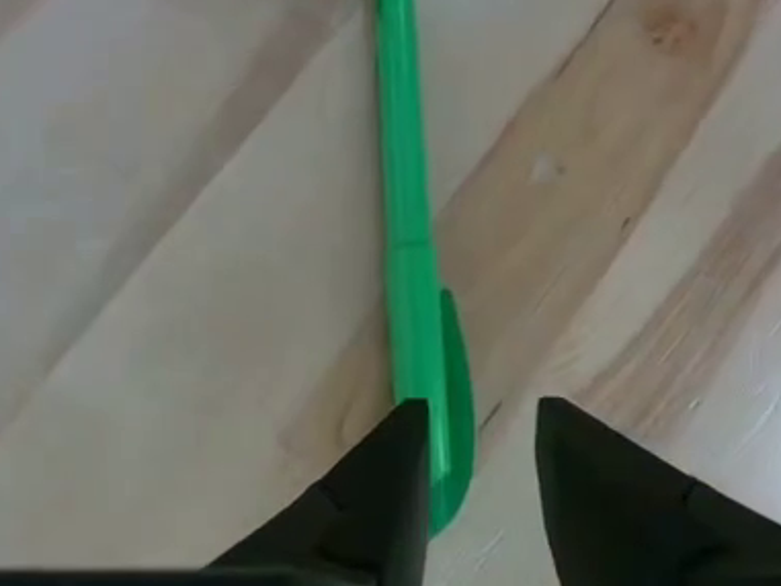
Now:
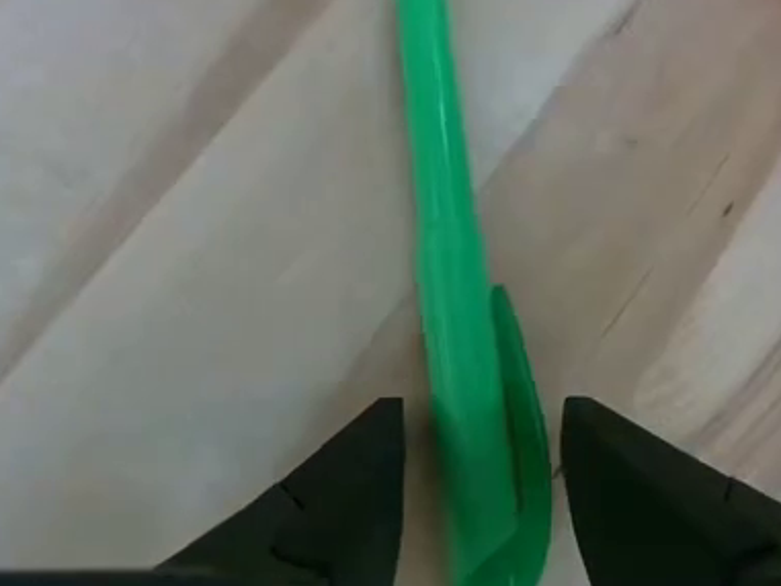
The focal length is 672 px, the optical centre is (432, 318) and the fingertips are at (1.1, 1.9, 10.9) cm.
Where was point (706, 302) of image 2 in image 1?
[600, 293]
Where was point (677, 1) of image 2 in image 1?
[603, 54]
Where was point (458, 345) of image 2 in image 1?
[416, 340]
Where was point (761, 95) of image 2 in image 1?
[655, 134]
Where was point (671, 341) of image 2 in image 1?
[573, 323]
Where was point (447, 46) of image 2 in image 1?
[417, 94]
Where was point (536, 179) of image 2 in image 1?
[486, 198]
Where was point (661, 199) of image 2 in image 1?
[577, 215]
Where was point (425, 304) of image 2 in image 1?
[392, 307]
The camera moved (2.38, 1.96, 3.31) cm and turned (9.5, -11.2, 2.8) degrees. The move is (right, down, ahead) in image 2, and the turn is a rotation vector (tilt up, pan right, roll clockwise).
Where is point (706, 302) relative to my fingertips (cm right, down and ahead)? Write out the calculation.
Match in image 1: (600, 293)
Lens distortion: small
With the camera's turn undone = (600, 293) rotated by (-9.5, 11.2, -2.8) degrees = (752, 395)
Shift in y = 395 - 302 = 93 px
Pixels from centre = 395 - 318 = 77 px
Depth = (focal length × move down - pixels from centre × move ahead) / shift = (672 × 1.96 - 77 × 3.31) / 93 = (1317.12 - 254.87) / 93 = 1062.25 / 93 = 11.4 cm
Right of the camera = (x - centre x) × depth / focal length = (706 - 432) × 11.4 / 672 = 4.6 cm
Down from the camera = (y - centre y) × depth / focal length = (302 - 318) × 11.4 / 672 = -0.3 cm
Offset = (right, down, depth) - fingertips = (4.6, -0.3, 11.4) - (1.1, 1.9, 10.9) = (3.5, -2.2, 0.5) cm
Between the fingers? no
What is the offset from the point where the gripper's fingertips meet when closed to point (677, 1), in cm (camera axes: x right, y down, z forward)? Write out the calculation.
Match in image 1: (603, 54)
Lens distortion: small
With the camera's turn undone = (603, 54) rotated by (-9.5, 11.2, -2.8) degrees = (728, 151)
Shift in y = 151 - 1 = 150 px
Pixels from centre = 151 - 318 = -167 px
Depth = (focal length × move down - pixels from centre × move ahead) / shift = (672 × 1.96 - (-167) × 3.31) / 150 = (1317.12 - (-552.77)) / 150 = 1869.89 / 150 = 12.5 cm
Right of the camera = (x - centre x) × depth / focal length = (677 - 432) × 12.5 / 672 = 4.6 cm
Down from the camera = (y - centre y) × depth / focal length = (1 - 318) × 12.5 / 672 = -5.9 cm
Offset = (right, down, depth) - fingertips = (4.6, -5.9, 12.5) - (1.1, 1.9, 10.9) = (3.5, -7.8, 1.6) cm
Between the fingers? no
